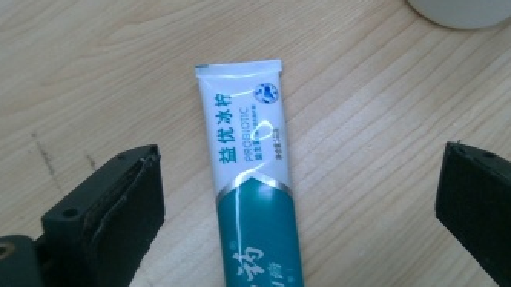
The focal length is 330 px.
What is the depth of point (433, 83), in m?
0.176
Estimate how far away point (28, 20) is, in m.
0.213
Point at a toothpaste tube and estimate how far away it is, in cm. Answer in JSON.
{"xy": [240, 85], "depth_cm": 17.1}
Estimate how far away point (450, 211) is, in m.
0.093
